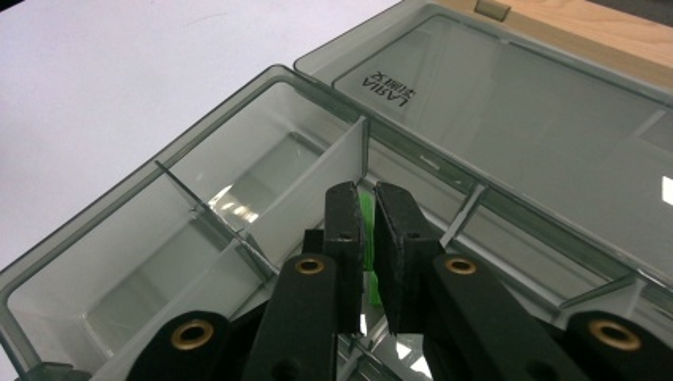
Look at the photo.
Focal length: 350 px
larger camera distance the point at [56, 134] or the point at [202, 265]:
the point at [56, 134]
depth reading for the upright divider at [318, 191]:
13.2 centimetres
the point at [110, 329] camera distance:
13.6 centimetres
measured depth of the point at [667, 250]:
13.6 centimetres
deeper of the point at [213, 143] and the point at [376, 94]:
the point at [376, 94]
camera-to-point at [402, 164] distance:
16.5 centimetres
